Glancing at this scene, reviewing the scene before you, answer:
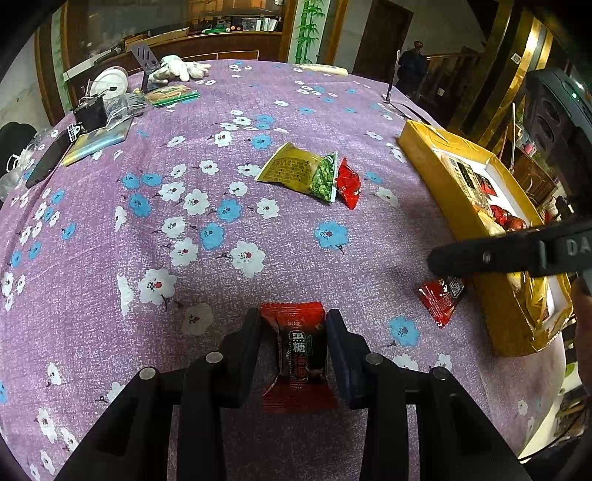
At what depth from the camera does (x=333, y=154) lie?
0.625 ft

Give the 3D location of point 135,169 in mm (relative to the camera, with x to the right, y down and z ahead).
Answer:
(-134, -74, 151)

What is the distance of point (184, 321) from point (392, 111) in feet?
1.635

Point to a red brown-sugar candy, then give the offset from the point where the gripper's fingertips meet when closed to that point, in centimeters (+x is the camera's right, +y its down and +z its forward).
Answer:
(300, 355), offset (0.4, 1.4, -2.7)

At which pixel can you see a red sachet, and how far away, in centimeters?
(348, 184), 17.5 centimeters

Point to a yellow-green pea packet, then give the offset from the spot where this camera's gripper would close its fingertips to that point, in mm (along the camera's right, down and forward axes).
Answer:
(299, 172), offset (6, -103, 47)

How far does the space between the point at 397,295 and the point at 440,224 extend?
0.362ft

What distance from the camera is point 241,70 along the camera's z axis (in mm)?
377

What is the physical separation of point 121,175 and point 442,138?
16.29 inches

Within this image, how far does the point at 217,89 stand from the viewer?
0.304 metres

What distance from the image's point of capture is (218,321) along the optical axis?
0.121 m

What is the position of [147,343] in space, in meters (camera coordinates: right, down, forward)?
(-0.075, 0.045, 0.094)

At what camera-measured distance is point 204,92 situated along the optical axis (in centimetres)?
29.2

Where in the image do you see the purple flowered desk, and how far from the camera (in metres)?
[185, 229], 0.145 metres

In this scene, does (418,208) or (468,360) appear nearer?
(468,360)

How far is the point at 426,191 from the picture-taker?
8.83 inches

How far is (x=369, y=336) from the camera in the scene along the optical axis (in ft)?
0.425

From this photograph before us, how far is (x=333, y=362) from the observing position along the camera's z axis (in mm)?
90

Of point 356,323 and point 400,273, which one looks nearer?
point 356,323

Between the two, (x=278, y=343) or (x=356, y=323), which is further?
(x=356, y=323)

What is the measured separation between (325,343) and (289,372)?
0.023m

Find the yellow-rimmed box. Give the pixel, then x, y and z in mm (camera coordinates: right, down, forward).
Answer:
(436,174), at (161, -91, 206)
